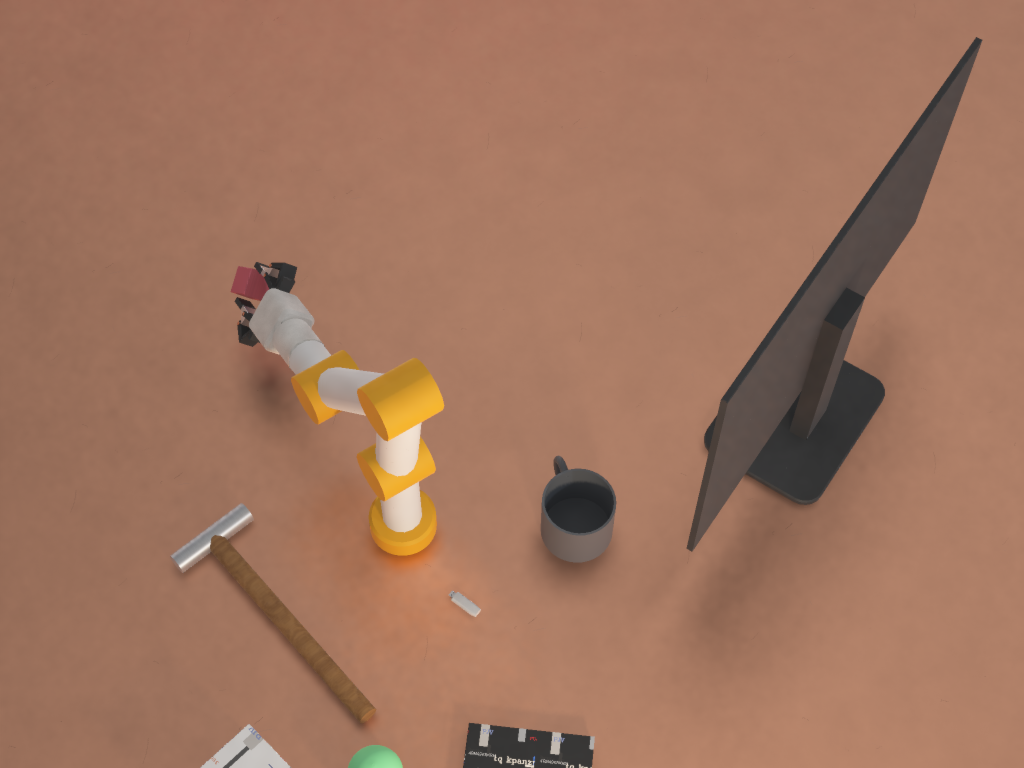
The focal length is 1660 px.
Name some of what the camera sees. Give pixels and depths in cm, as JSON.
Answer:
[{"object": "block", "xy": [249, 283], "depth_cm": 215.0}, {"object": "mug", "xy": [577, 513], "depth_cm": 210.6}]

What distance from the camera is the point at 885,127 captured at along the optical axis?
242.8 centimetres

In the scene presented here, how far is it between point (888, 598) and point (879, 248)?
1.421 feet

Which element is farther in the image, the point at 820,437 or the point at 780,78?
the point at 780,78

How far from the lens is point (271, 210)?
2.347 m

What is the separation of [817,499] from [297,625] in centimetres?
67.4

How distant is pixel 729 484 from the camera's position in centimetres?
195.1

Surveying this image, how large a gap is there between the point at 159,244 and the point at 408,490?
603mm

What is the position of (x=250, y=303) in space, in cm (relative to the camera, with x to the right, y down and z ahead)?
(-34.4, -10.6, 217.8)

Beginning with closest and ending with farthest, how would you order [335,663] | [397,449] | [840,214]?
1. [397,449]
2. [335,663]
3. [840,214]

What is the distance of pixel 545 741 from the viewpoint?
1.939m

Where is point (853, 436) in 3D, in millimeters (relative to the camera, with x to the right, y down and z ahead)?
(445, 68, 2157)

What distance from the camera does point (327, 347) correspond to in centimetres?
223.3

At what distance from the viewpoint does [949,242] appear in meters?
2.325

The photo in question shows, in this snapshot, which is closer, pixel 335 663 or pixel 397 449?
pixel 397 449

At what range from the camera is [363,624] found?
80.04 inches

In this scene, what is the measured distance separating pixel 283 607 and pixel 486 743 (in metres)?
0.301

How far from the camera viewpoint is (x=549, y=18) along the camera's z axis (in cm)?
253.2
